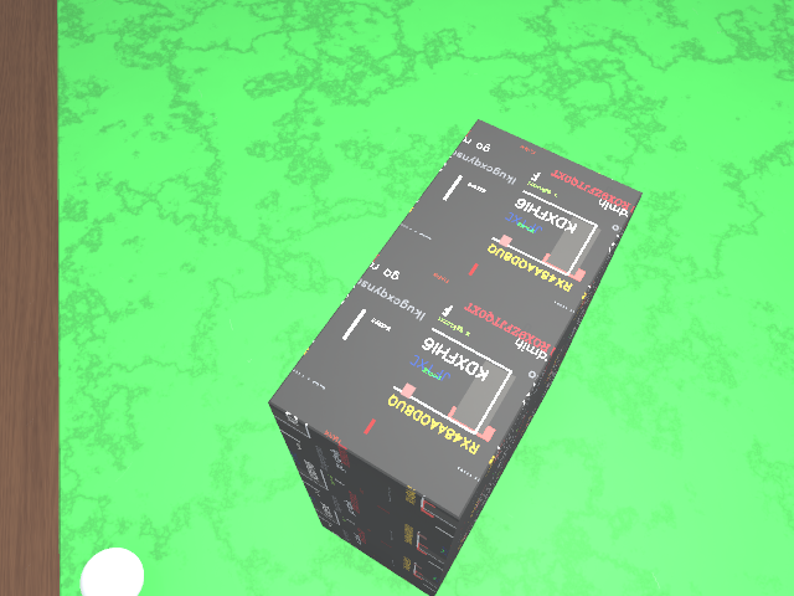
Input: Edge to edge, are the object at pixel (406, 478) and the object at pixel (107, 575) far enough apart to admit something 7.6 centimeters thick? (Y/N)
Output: Y.
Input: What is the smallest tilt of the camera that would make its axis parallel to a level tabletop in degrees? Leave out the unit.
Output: 61
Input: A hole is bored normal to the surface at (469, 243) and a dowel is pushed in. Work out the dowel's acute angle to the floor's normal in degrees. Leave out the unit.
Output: 0
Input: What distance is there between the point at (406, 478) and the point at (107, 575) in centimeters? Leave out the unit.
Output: 28.2
